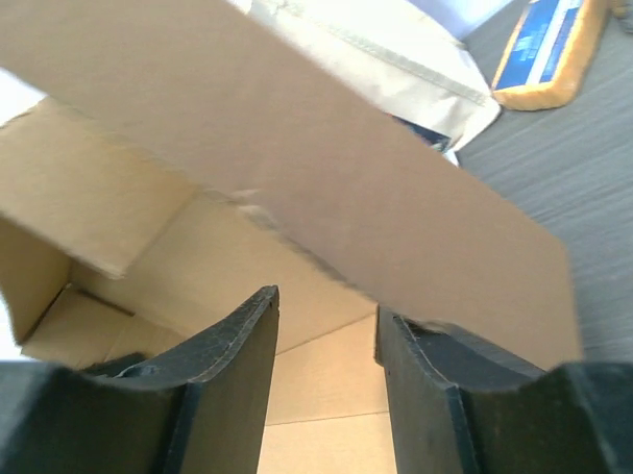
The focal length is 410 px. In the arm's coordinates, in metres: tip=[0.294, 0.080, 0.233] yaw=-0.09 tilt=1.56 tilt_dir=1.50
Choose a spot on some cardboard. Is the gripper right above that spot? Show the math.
Cardboard: at (186, 78)
Going straight down, the gripper lands at: (588, 416)
Offset right in the picture: about 0.032 m (measured parallel to the ground, though from here the point appears left of the landing spot)
Offset up in the picture: about 0.021 m
Picture right, in the arm's axes = (cos(yaw), sin(yaw)) = (cos(-0.09), sin(-0.09)) = (0.996, -0.090)
Picture up, in the arm's axes = (-sin(yaw), cos(yaw)) = (0.090, 0.996)
Move = offset right * picture right + offset up * picture up = 0.032 * (0.996, -0.090) + 0.021 * (0.090, 0.996) = (0.034, 0.018) m
Target = tip + move = (0.294, 0.080) + (0.034, 0.018) = (0.328, 0.098) m
Distance to move = sqrt(0.034^2 + 0.018^2) = 0.038 m
Lined up (within 0.02 m)? 0.038 >= 0.02, so no
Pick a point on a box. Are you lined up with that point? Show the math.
Box: at (207, 169)
Going straight down, the gripper lands at: (588, 416)
Offset right in the picture: about 0.031 m (measured parallel to the ground, though from here the point appears left of the landing spot)
Offset up in the picture: about -0.005 m (measured parallel to the ground, though from here the point appears above the landing spot)
Picture right, in the arm's axes = (cos(yaw), sin(yaw)) = (cos(-0.09), sin(-0.09)) = (0.996, -0.090)
Picture up, in the arm's axes = (-sin(yaw), cos(yaw)) = (0.090, 0.996)
Move = offset right * picture right + offset up * picture up = 0.031 * (0.996, -0.090) + (-0.005) * (0.090, 0.996) = (0.030, -0.008) m
Target = tip + move = (0.294, 0.080) + (0.030, -0.008) = (0.324, 0.072) m
Distance to move = sqrt(0.030^2 + (-0.008)^2) = 0.031 m
Lined up (within 0.02 m)? 0.031 >= 0.02, so no
